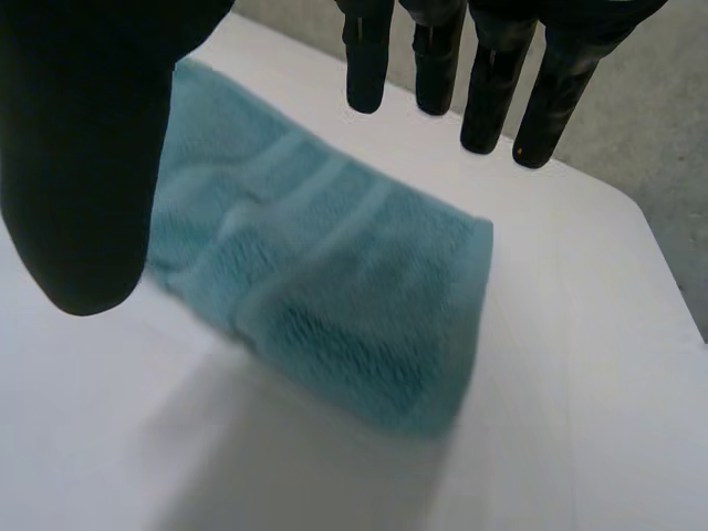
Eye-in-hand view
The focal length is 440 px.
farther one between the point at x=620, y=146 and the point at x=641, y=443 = point at x=620, y=146
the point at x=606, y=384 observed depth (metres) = 0.267
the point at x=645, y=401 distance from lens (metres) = 0.267
